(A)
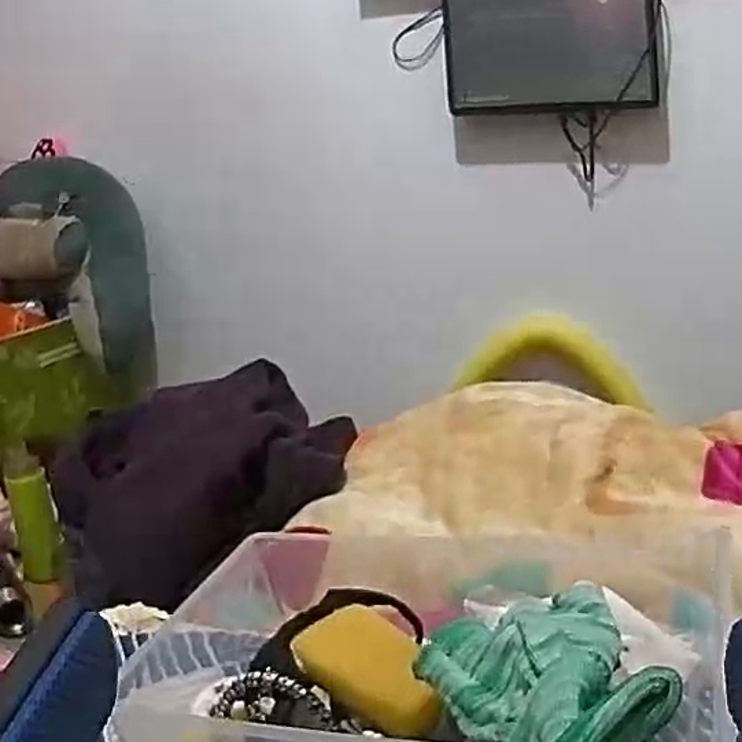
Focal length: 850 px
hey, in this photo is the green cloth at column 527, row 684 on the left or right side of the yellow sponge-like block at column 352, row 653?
right
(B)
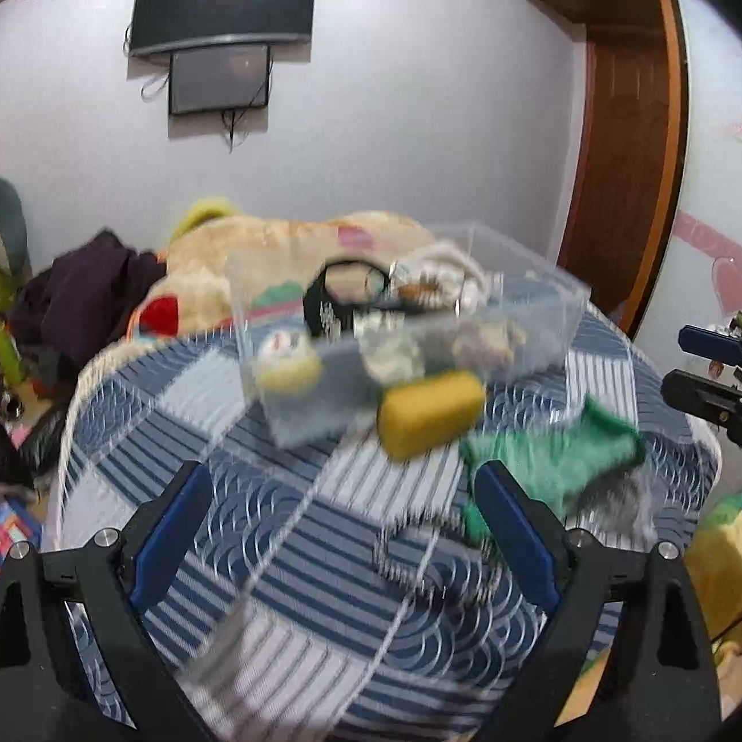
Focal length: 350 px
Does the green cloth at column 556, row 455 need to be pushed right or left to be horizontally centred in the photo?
left
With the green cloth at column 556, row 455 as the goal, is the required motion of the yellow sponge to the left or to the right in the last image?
right
